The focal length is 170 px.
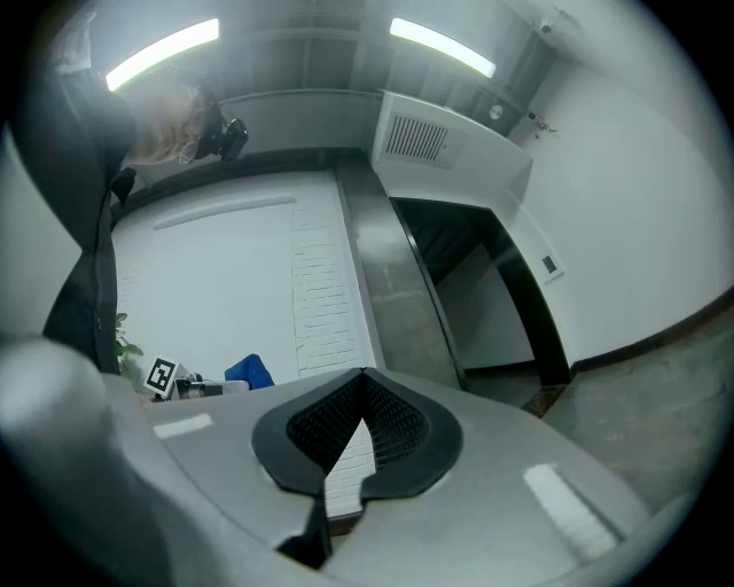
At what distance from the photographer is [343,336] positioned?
1033 mm

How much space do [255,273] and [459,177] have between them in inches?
90.20

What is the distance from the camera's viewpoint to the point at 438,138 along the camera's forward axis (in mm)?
1250

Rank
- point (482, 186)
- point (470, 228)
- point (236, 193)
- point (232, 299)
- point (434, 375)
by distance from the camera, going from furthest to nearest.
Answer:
1. point (470, 228)
2. point (482, 186)
3. point (236, 193)
4. point (232, 299)
5. point (434, 375)

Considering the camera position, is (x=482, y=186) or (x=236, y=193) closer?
(x=236, y=193)

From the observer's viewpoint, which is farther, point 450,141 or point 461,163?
point 461,163

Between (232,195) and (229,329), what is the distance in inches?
55.97

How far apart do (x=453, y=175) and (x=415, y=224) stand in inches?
32.83

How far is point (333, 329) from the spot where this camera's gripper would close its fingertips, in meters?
0.975

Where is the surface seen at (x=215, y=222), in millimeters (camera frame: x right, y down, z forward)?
(-1379, -589, 1237)

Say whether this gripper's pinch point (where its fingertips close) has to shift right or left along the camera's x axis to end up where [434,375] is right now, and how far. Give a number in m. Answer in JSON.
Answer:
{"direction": "right", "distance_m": 0.357}

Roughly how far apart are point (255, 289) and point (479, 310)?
3853 mm

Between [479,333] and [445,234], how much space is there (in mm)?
2232

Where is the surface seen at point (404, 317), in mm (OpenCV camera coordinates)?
(208, 161, 913)

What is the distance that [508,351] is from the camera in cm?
253.6

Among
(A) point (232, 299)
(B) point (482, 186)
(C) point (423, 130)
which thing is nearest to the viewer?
(A) point (232, 299)

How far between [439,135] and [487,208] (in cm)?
153.1

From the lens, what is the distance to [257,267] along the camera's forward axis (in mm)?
1130

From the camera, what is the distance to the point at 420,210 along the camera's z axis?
6.645 ft

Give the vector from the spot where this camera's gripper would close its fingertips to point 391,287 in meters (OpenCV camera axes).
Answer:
(0.156, -0.054, 0.877)

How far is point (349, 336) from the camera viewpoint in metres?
1.038

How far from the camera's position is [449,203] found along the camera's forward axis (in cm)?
196.5

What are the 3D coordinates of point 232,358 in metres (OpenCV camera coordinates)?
(-0.803, 0.429, 0.850)

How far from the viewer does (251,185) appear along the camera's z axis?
1519 mm

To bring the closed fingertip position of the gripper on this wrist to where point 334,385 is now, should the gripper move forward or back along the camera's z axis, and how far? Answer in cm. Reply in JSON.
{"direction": "back", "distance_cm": 2.3}

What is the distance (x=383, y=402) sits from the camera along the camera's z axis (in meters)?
0.084

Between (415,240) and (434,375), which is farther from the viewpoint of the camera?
(415,240)
